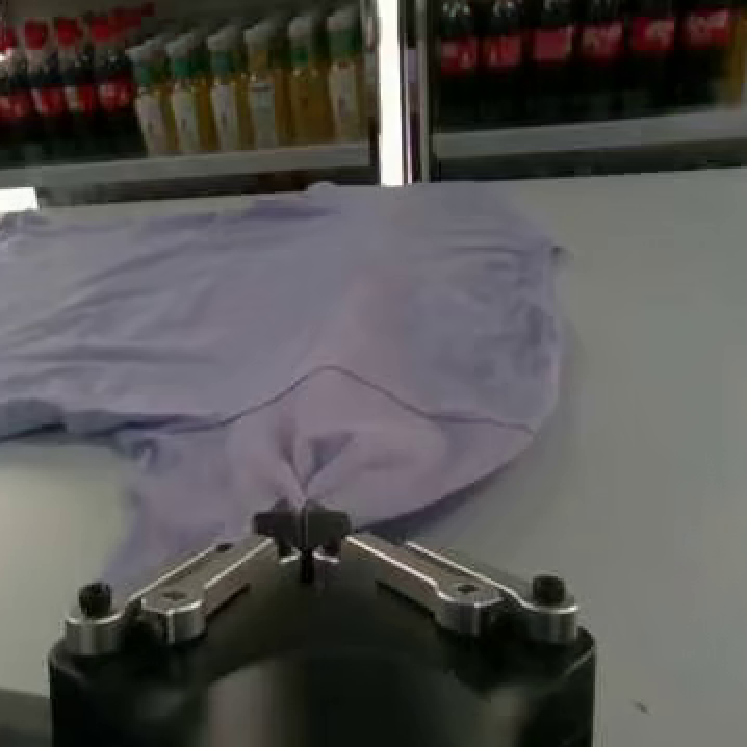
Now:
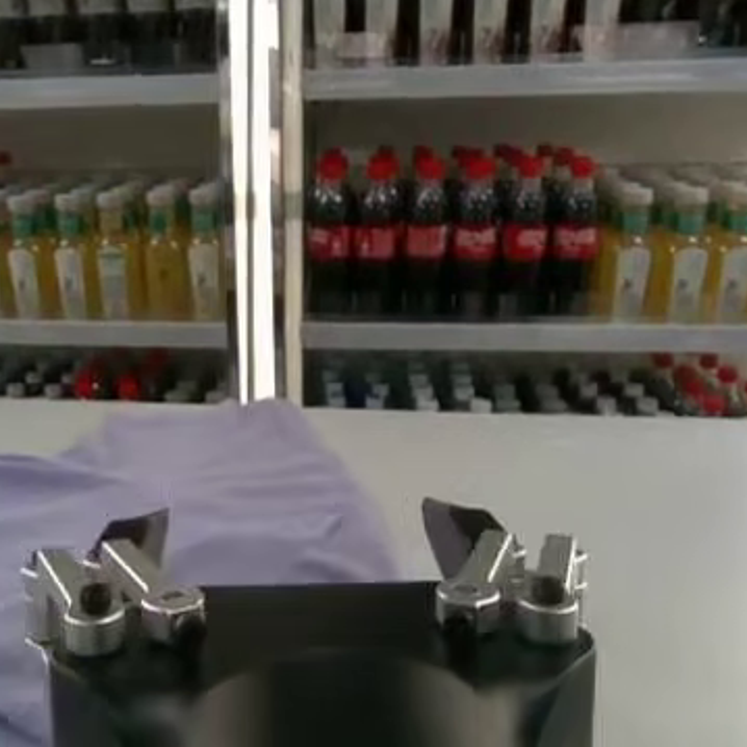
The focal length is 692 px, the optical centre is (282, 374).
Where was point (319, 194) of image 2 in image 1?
[447, 8]
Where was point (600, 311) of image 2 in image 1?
[729, 97]
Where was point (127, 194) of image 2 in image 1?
[270, 29]
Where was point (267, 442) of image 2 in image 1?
[429, 207]
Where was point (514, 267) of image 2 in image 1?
[641, 60]
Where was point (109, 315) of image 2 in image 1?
[260, 144]
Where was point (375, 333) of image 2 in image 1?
[503, 139]
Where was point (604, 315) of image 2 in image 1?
[734, 100]
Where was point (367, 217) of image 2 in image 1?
[495, 26]
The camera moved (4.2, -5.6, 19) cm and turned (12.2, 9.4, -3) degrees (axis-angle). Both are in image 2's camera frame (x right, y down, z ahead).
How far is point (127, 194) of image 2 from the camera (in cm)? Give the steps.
In image 1: (270, 29)
Lens distortion: small
With the camera's turn undone = (270, 29) rotated by (-12.2, -9.4, 3) degrees = (173, 191)
Parallax in x = 173 - 127 = 46 px
Pixels from centre = 173 - 282 = -109 px
Depth = (focal length * move right - pixels from centre * move ahead) / parallax = (692 * 4.2 - (-109) * 19) / 46 = (2906.4 - (-2071)) / 46 = 4977.4 / 46 = 108.2 cm
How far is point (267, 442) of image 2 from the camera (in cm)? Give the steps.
In image 1: (429, 207)
Lens distortion: small
With the camera's turn undone = (429, 207) rotated by (-12.2, -9.4, 3) degrees = (315, 364)
Parallax in y = 364 - 442 = -78 px
Pixels from centre = 364 - 374 = -10 px
Depth = (focal length * move down - pixels from centre * move ahead) / parallax = (692 * (-5.6) - (-10) * 19) / (-78) = (-3875.2 - (-190)) / (-78) = -3685.2 / (-78) = 47.2 cm
